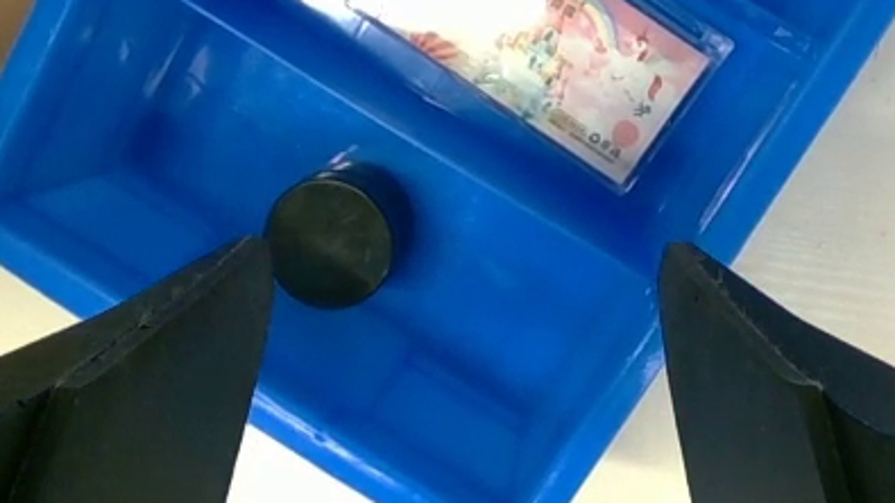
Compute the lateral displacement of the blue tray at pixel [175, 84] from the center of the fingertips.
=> left: 11.1 centimeters
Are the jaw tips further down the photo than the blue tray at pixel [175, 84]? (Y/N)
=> Y
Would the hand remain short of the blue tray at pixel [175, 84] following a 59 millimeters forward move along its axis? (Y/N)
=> Y
